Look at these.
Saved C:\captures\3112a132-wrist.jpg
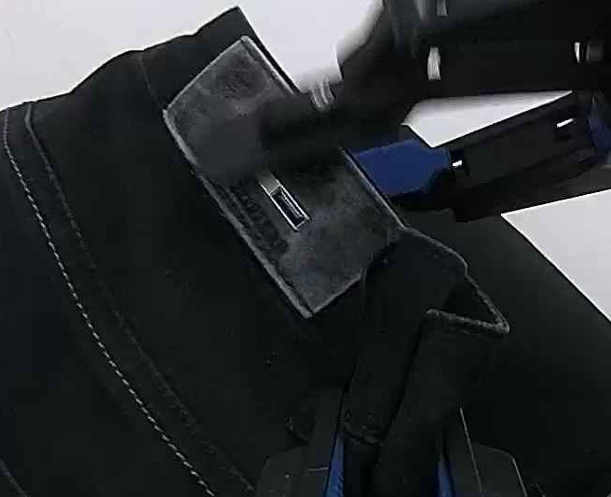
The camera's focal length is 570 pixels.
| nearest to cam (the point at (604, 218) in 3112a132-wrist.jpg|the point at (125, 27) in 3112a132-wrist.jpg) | The point at (604, 218) in 3112a132-wrist.jpg |
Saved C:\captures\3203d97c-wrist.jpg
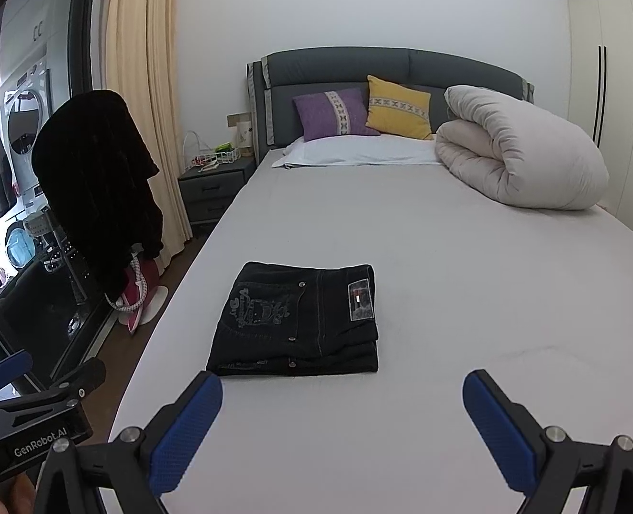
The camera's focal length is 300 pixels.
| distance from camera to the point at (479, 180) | 1038 mm |
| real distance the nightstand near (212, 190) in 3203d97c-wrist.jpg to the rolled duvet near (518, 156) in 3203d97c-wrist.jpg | 1738 mm |
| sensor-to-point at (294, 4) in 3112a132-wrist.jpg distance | 565 mm |
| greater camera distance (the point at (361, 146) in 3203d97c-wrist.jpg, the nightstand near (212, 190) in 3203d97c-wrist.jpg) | The nightstand near (212, 190) in 3203d97c-wrist.jpg |
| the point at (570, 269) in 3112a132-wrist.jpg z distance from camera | 355 mm |
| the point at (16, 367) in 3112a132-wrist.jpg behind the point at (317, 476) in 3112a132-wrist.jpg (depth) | 98 mm |
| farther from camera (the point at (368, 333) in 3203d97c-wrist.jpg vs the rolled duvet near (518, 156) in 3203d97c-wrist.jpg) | The rolled duvet near (518, 156) in 3203d97c-wrist.jpg |
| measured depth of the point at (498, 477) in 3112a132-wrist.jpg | 85 mm |
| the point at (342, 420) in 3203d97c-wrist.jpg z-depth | 317 mm |
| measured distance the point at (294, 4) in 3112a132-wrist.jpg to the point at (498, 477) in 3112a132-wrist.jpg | 564 mm |
